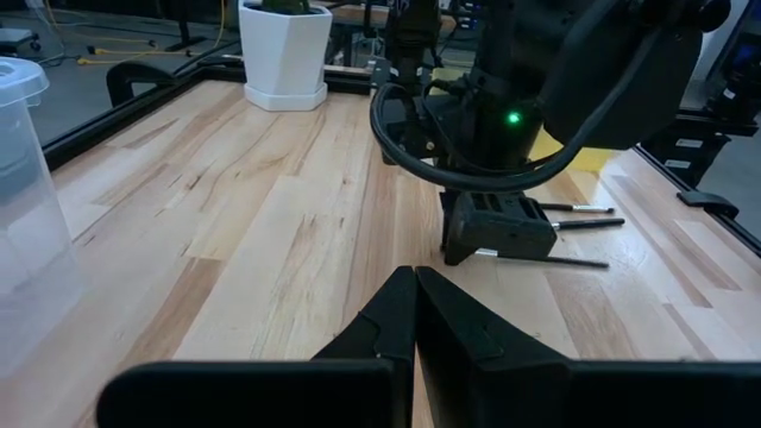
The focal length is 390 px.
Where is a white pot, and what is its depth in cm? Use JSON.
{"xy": [283, 39], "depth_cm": 53.1}
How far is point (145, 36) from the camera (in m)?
4.298
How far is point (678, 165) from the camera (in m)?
0.717
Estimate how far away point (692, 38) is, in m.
0.159
